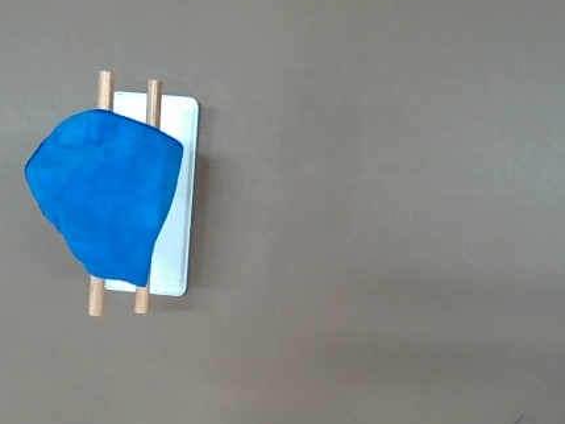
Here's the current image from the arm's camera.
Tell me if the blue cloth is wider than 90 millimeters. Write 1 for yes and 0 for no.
1
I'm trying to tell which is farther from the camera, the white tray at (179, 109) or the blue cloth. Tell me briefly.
The white tray sits farther back.
